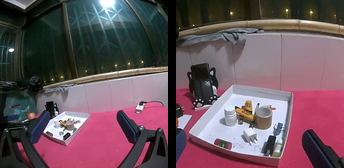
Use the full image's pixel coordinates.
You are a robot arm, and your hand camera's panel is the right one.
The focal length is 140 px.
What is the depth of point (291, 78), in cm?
57.3
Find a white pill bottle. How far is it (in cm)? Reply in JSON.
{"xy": [230, 115], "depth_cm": 40.1}
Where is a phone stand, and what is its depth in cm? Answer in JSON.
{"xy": [213, 77], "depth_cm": 55.5}
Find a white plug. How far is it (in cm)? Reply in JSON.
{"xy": [249, 133], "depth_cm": 35.5}
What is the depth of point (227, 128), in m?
0.414
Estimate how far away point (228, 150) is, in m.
0.298
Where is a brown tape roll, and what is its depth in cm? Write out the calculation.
Pixel: (264, 118)
Edge pixels: (264, 105), (264, 129)
Size in pixels = 129 − 105 = 24 px
True size ≈ 7.1 cm
Depth = focal length × true size ÷ size in pixels = 140 × 7.1 ÷ 24 = 41.4 cm
